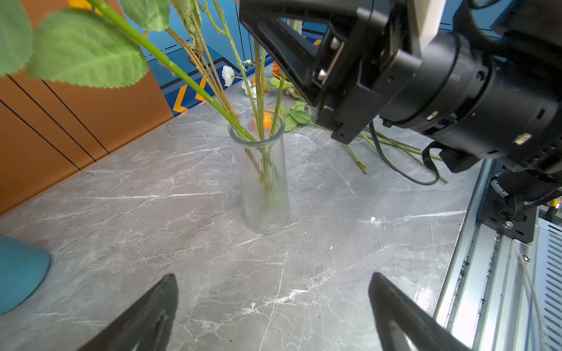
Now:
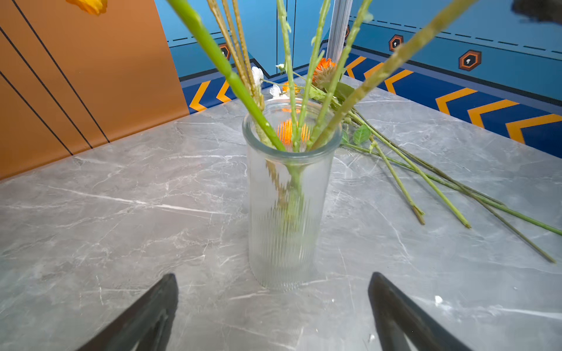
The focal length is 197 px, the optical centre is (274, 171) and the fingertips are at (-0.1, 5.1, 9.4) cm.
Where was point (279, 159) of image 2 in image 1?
[253, 146]
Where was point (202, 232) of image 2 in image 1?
[208, 208]
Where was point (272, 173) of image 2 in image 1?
[250, 156]
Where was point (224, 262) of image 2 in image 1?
[228, 224]
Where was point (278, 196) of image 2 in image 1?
[257, 172]
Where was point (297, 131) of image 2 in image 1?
[260, 124]
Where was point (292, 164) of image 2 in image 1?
[262, 147]
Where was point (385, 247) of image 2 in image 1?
[339, 193]
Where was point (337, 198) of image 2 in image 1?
[305, 166]
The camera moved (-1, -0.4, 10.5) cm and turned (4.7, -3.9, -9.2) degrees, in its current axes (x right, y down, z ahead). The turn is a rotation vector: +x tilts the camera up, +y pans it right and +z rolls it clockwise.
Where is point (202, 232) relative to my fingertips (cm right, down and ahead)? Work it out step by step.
Match in image 1: (208, 208)
Lens distortion: small
Without the rotation = (208, 208) rotated by (-4.7, 3.9, 9.2) degrees = (215, 214)
Disparity in y = 214 - 232 = -18 px
Pixels from centre = 214 - 171 = 43 px
Depth = (focal length * move down - pixels from centre * move ahead) / disparity = (197 * (-0.4) - 43 * 10.5) / (-18) = (-78.8 - 451.5) / (-18) = -530.3 / (-18) = 29.5 cm
Right of the camera ~ -10.7 cm
Down from the camera ~ 8.6 cm
Offset = (right, down, depth) - fingertips = (-10.7, 8.6, 29.5) - (-0.1, 5.1, 9.4) = (-10.6, 3.5, 20.1) cm
Is that point where the fingertips would close? no
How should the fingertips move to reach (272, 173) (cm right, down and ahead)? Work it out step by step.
Match in image 1: (250, 156)
Lens distortion: small
Without the rotation = (250, 156) rotated by (-4.7, 3.9, 9.2) degrees = (265, 170)
Disparity in x = 265 - 272 = -7 px, too small to triangulate
Depth by eye ~ 13.8 cm
Right of the camera = (x - centre x) * depth / focal length = (272 - 274) * 13.8 / 197 = -0.1 cm
Down from the camera = (y - centre y) * depth / focal length = (173 - 171) * 13.8 / 197 = 0.1 cm
Offset = (right, down, depth) - fingertips = (-0.1, 0.1, 13.8) - (-0.1, 5.1, 9.4) = (0.0, -5.0, 4.4) cm
Is that point where the fingertips would close? no
